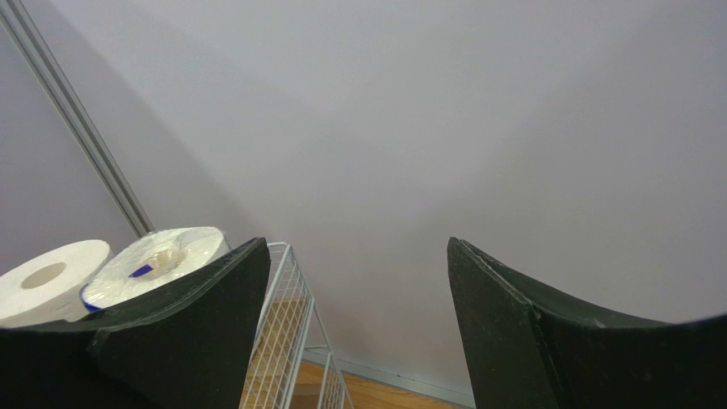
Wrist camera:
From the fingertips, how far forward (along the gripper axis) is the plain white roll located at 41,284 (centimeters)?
Roughly 6.5 centimeters
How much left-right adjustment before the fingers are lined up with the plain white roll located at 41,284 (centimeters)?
Left 28.0 centimeters
